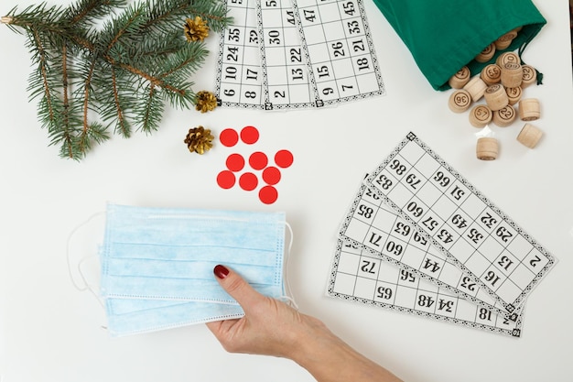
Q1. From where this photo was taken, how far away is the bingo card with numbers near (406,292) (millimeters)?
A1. 800 mm

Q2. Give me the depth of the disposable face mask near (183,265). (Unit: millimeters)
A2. 768 mm

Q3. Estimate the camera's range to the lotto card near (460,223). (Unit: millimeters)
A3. 807 mm

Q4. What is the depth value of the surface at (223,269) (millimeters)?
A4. 757 mm

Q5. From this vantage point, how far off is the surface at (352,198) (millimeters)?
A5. 811 mm

